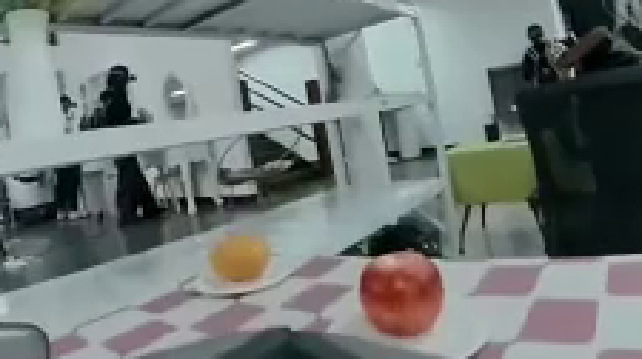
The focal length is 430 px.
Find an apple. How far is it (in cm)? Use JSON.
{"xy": [398, 289], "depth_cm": 36.3}
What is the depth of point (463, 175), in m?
2.43
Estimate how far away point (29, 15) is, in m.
0.68
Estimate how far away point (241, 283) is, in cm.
59.3
